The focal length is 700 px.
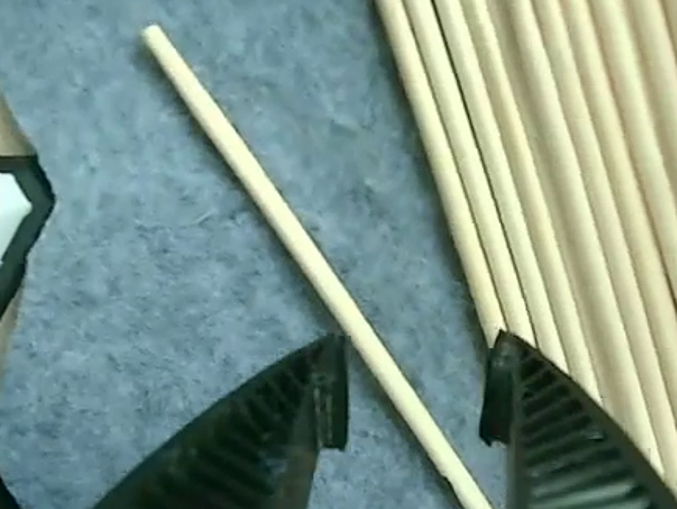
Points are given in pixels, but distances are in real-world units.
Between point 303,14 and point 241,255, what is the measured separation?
0.06 m

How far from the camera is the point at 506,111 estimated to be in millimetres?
157

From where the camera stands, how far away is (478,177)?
0.523 feet

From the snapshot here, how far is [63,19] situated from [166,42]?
2.5 centimetres

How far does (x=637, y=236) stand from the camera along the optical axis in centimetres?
15.6

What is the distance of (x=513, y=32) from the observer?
156 millimetres

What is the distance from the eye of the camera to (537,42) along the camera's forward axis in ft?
0.51

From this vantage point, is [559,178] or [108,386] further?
[108,386]

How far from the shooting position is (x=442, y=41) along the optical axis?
0.515 ft

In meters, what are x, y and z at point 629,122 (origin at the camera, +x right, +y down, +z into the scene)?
(0.065, -0.029, 0.152)

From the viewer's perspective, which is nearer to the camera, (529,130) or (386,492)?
(529,130)

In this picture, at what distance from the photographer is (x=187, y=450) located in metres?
0.10

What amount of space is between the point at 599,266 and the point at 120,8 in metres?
0.12

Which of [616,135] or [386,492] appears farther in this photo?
[386,492]

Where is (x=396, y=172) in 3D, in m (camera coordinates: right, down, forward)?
(0.014, -0.019, 0.163)

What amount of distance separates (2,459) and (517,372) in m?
0.13

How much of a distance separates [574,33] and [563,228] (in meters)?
0.04

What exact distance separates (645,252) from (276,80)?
0.306 ft

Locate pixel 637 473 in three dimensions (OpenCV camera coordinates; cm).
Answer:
(3.9, 2.9, 9.2)

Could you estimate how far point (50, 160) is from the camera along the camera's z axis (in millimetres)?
167

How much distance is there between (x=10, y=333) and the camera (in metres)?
0.18
